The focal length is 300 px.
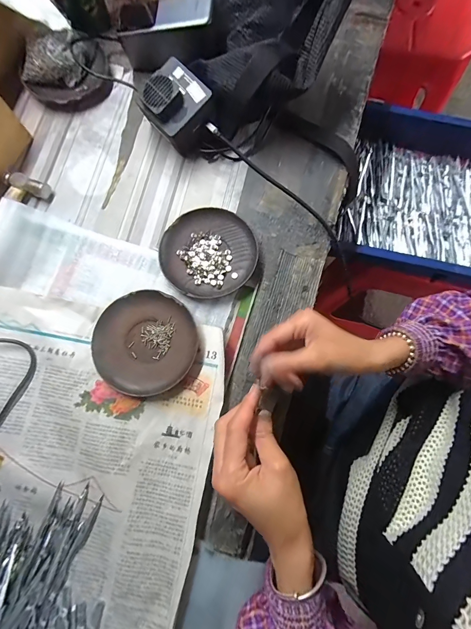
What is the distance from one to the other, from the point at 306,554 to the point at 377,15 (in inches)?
27.11

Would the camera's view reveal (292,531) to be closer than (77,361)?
Yes

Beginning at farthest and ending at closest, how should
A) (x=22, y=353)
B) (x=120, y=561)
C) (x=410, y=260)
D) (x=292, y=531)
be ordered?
1. (x=410, y=260)
2. (x=22, y=353)
3. (x=120, y=561)
4. (x=292, y=531)

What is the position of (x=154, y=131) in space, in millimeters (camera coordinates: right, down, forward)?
(-112, -252, 412)

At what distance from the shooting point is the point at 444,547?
0.817 feet

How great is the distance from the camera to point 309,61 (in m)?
0.361

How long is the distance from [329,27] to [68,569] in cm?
65.6

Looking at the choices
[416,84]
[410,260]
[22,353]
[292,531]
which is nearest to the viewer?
[292,531]

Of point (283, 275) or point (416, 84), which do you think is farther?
point (416, 84)

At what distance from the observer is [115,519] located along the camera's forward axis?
31.1cm

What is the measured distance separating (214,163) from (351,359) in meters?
0.310

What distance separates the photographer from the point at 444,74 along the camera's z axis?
2.245 ft

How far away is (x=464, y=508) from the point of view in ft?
0.854

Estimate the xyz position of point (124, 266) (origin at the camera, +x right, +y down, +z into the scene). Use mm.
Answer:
(-138, -60, 372)

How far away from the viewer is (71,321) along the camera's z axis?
353 millimetres

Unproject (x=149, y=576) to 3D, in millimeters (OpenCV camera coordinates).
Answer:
(-87, 264, 300)

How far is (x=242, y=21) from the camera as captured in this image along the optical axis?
0.404 m

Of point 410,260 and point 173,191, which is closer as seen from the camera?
point 173,191

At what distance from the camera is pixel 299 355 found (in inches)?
11.01

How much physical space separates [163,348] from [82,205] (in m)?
0.220

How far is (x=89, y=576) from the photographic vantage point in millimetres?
305

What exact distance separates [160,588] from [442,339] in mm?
379

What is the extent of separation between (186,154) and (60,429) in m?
0.376
